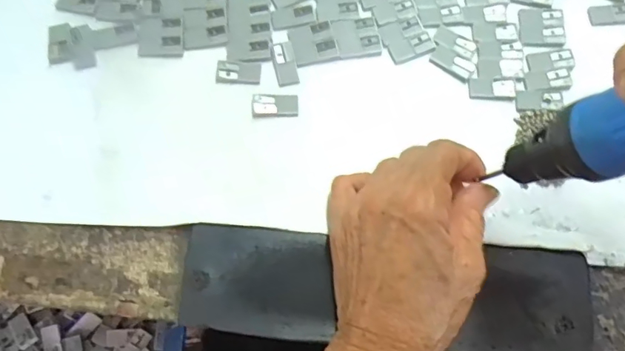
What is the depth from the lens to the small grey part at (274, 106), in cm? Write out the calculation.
Edge pixels: (251, 106), (298, 106)
True size parallel to the image plane ≈ 2.9 cm
Size in pixels = 298 − 251 = 47 px
Focal length ≈ 500 px
Distance from the camera = focal length × true size ÷ size in pixels = 500 × 2.9 ÷ 47 = 30.9 cm
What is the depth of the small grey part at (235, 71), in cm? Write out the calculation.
Edge pixels: (216, 71), (260, 74)
True size parallel to the image plane ≈ 2.8 cm
Size in pixels = √((260 − 216)² + (74 − 71)²) = 44 px
Distance from the camera = focal length × true size ÷ size in pixels = 500 × 2.8 ÷ 44 = 31.8 cm
